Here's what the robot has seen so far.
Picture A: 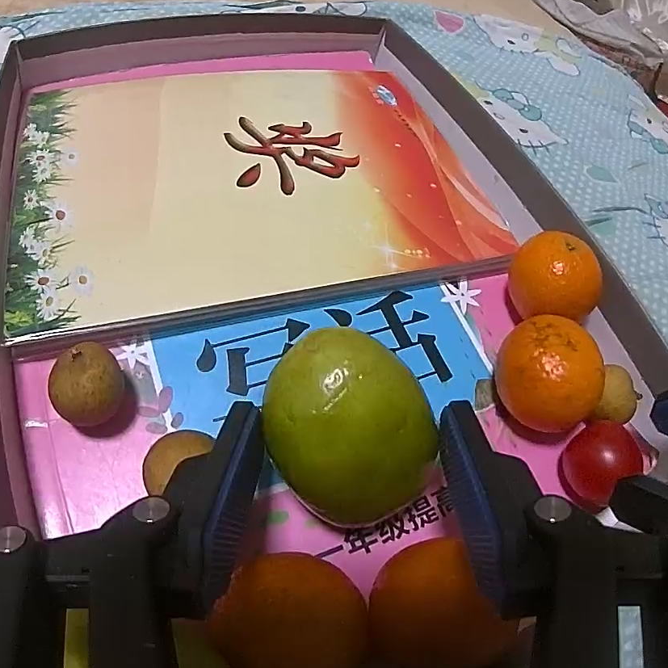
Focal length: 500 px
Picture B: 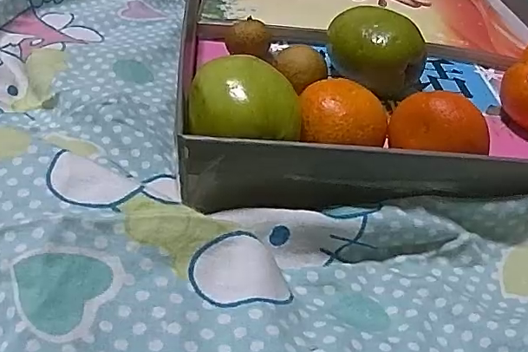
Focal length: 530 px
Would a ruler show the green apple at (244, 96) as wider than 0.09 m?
no
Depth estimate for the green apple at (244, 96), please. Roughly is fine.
0.18 m
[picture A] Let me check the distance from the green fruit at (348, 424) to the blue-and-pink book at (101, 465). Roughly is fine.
0.08 m
